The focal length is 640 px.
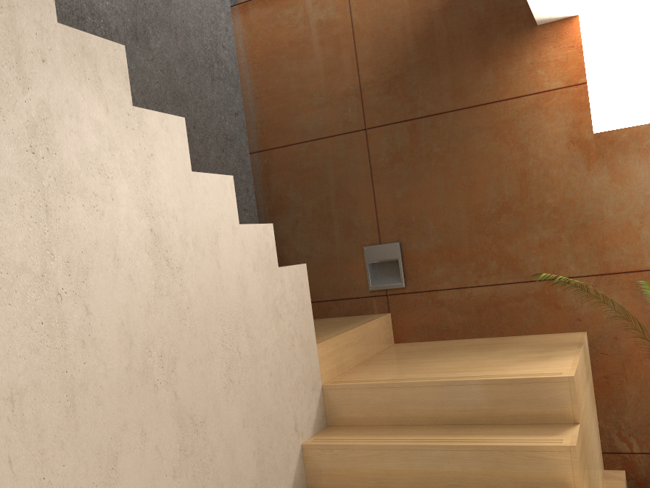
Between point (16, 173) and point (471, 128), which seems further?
point (471, 128)

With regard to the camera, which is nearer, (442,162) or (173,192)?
(173,192)

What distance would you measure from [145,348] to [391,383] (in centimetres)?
119

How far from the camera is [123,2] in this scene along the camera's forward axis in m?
3.18

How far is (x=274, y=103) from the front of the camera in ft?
13.1

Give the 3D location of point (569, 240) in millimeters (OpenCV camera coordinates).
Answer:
(1261, -17, 3304)

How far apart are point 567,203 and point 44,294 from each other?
262 centimetres

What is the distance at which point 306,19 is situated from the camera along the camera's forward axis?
388 centimetres

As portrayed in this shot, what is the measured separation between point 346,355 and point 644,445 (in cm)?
158

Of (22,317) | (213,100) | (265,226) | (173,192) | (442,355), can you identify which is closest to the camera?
(22,317)

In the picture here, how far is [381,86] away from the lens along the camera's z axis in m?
3.70

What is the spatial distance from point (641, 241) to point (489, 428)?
1368 millimetres

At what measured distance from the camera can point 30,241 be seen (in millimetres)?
1538

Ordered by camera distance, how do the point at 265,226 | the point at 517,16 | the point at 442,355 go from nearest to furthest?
the point at 265,226 < the point at 442,355 < the point at 517,16

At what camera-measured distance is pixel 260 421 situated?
2340 millimetres

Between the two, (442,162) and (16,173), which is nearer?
(16,173)

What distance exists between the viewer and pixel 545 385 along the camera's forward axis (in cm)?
242

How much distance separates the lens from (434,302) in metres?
3.62

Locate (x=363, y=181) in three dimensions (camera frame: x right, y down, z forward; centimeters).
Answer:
(23, -36, 377)

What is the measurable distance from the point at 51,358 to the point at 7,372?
12cm

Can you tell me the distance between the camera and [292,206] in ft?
13.0

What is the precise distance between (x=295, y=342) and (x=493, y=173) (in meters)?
1.52

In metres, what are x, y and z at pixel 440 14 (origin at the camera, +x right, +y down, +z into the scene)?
(0.63, -1.26, 3.54)
